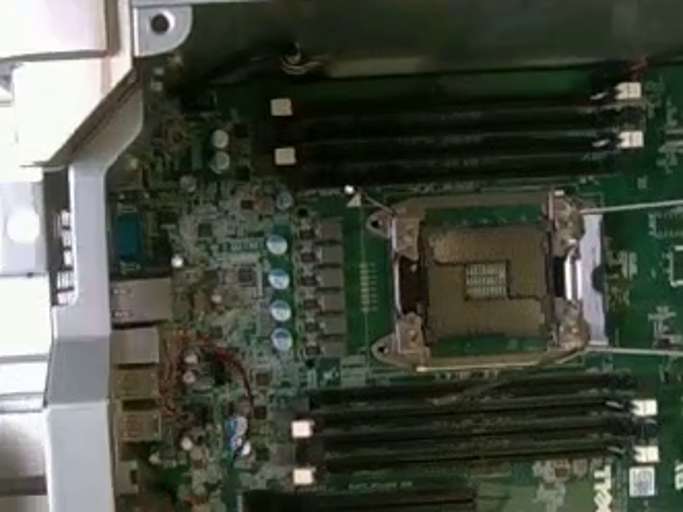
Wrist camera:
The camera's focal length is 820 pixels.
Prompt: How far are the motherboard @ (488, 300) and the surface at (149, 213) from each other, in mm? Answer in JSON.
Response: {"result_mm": 155}

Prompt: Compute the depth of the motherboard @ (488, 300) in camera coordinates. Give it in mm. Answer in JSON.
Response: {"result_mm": 373}

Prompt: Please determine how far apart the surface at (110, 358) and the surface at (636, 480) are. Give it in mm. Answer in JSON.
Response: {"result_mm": 272}

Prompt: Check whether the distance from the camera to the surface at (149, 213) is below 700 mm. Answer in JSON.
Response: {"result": true}

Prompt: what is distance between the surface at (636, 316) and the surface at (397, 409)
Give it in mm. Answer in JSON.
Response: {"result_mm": 117}

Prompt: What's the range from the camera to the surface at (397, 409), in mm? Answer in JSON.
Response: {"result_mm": 366}

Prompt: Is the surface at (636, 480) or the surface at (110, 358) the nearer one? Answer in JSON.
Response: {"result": "surface at (110, 358)"}

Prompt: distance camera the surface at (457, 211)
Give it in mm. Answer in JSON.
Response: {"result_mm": 372}

